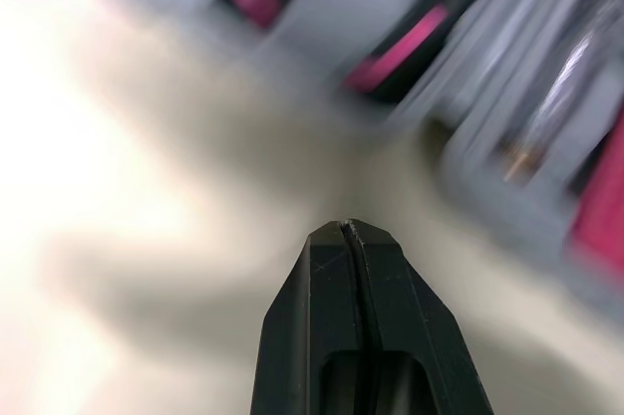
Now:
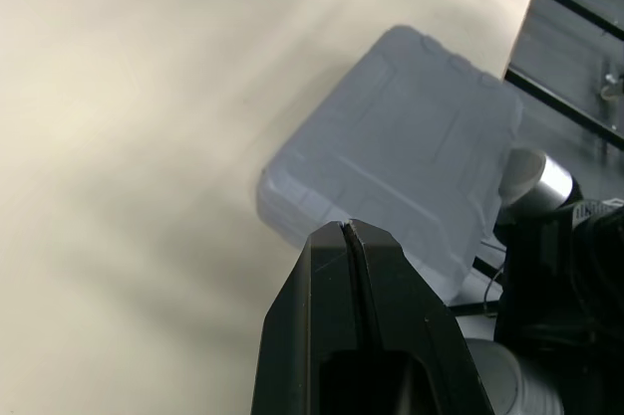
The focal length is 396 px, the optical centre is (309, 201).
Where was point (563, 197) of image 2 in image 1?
out of view
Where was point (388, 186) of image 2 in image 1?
out of view
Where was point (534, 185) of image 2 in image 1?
out of view
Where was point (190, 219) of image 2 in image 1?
[293, 213]
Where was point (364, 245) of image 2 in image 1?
on the gripper
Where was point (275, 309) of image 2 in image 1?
on the gripper
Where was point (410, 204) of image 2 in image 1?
out of view
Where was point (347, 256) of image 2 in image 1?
on the gripper
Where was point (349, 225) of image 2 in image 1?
on the gripper
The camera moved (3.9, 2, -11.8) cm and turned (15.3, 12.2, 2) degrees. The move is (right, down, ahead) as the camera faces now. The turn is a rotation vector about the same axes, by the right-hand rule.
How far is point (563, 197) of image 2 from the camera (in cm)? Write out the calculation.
Match in image 1: out of view, so can't triangulate
Depth ≈ 38.5 cm
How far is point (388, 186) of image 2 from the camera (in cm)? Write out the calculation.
Match in image 1: out of view, so can't triangulate
Depth ≈ 20.6 cm
